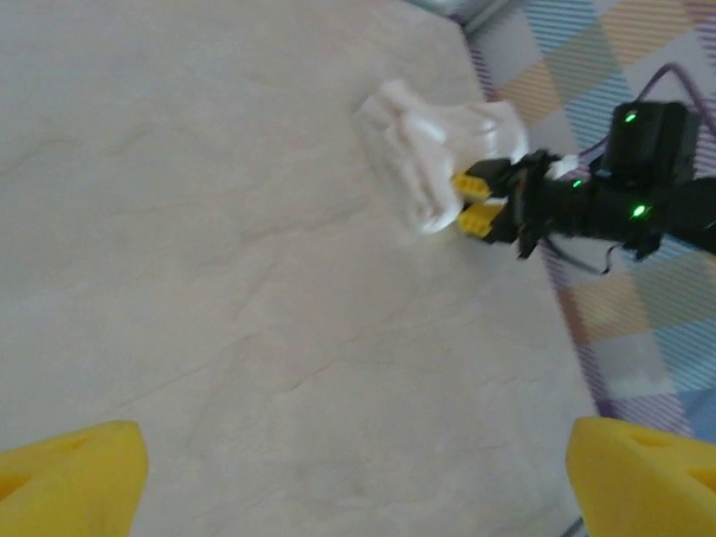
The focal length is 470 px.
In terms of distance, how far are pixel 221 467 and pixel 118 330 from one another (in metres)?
0.112

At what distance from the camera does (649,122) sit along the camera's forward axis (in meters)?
0.404

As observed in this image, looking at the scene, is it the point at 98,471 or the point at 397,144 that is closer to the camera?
the point at 98,471

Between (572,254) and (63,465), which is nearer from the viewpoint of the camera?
(63,465)

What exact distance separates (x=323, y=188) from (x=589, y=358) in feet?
1.684

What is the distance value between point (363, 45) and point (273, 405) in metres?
0.437

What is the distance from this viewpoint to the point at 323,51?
51.0 centimetres

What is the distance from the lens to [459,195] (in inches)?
20.10

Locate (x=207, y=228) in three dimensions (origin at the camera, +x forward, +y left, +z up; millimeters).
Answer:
(354, 115, 30)

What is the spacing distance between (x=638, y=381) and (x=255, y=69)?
25.44 inches

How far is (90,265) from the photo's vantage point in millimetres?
293

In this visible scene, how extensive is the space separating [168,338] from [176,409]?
0.154 feet

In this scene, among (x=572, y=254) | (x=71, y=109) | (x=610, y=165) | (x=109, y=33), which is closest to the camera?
(x=71, y=109)

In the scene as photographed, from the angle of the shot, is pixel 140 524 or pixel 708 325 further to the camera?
pixel 708 325

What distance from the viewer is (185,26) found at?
1.320ft

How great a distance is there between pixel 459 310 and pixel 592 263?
30.1 centimetres

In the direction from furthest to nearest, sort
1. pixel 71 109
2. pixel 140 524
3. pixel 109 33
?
pixel 109 33
pixel 71 109
pixel 140 524

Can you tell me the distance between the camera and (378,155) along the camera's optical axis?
0.507 meters

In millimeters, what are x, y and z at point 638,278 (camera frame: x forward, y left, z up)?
(650, -393, -14)

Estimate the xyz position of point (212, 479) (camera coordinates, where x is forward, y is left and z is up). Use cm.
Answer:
(29.9, 9.5, -13.7)

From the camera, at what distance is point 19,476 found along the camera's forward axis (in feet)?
0.229

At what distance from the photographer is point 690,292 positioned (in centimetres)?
60.6

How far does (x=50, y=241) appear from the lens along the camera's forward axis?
0.284 m
